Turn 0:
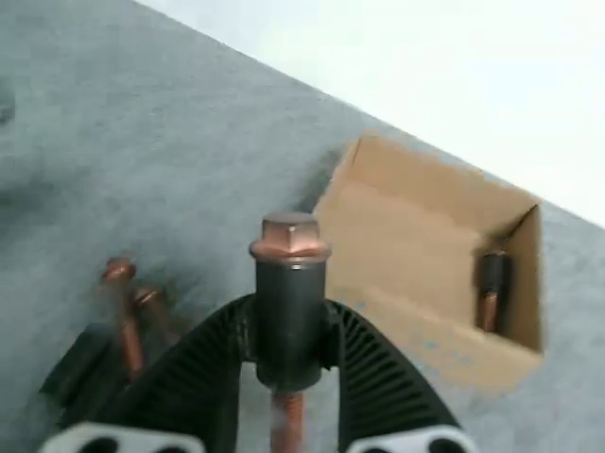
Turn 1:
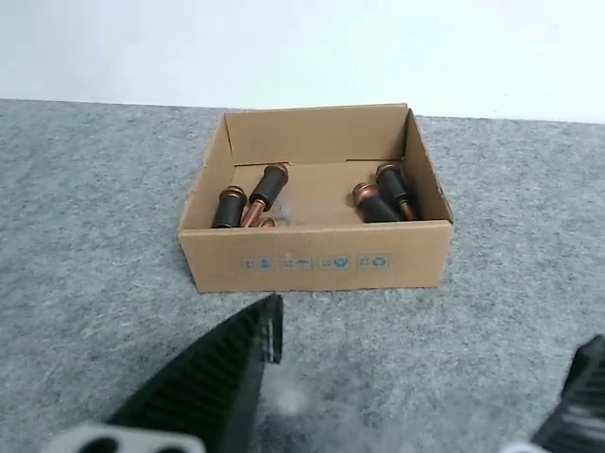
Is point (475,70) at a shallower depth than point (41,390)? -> no
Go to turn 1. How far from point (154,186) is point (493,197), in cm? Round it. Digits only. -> 28
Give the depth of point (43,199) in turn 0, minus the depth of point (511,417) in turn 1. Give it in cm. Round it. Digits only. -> 10
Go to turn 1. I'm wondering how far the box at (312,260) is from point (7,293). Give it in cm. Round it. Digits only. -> 20
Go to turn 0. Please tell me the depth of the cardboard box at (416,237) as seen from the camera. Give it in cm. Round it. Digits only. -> 35
